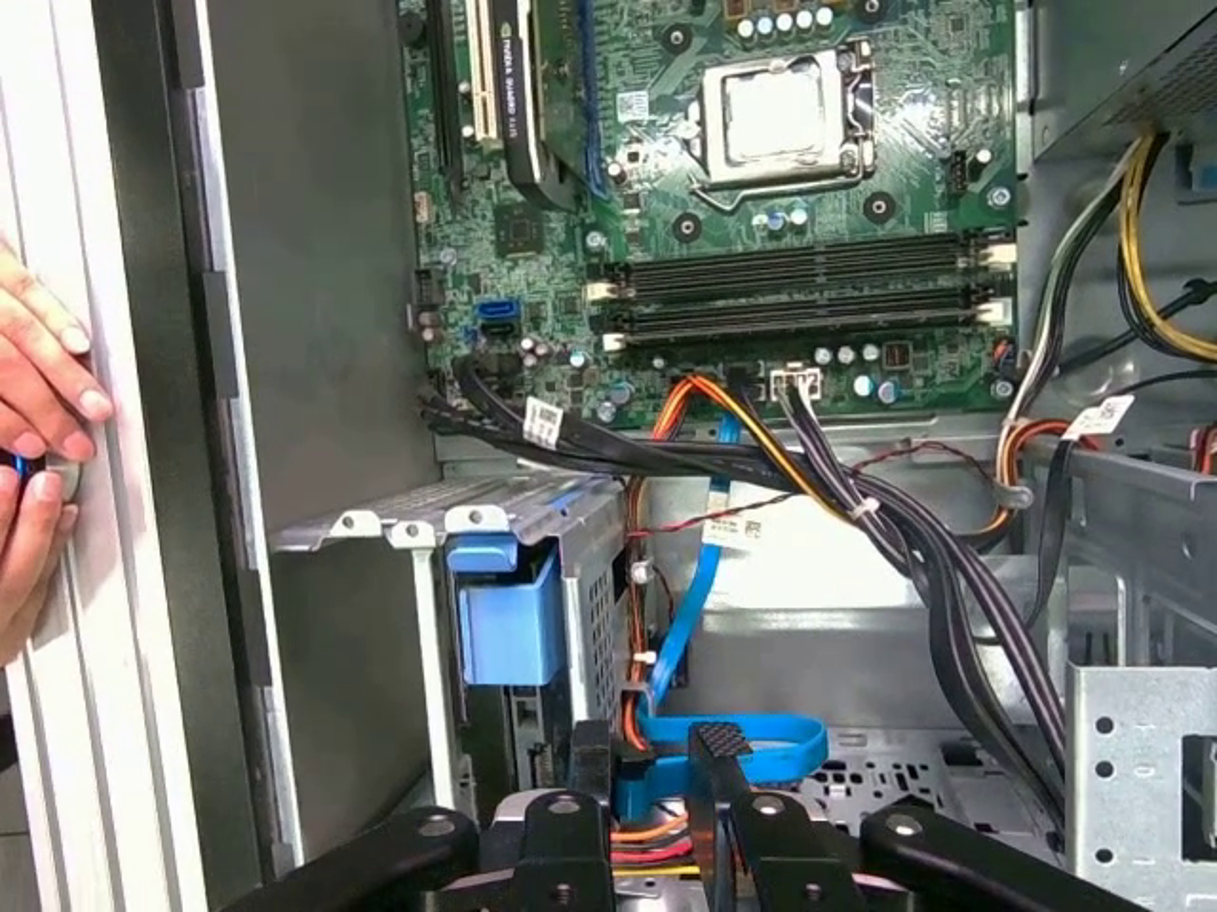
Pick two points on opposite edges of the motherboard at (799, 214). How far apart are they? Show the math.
True size: about 24.4 cm
Opposite edges: (415, 214), (1016, 214)
Size in pixels = 1016 - 415 = 601 px
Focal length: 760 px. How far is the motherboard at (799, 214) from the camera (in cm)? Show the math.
Depth = focal length * true size / size in pixels = 760 * 24.4 / 601 = 30.9 cm
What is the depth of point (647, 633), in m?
0.296
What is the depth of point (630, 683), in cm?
26.5
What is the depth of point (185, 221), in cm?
18.4
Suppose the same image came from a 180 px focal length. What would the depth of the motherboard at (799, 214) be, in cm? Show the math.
Depth = focal length * true size / size in pixels = 180 * 24.4 / 601 = 7.3 cm
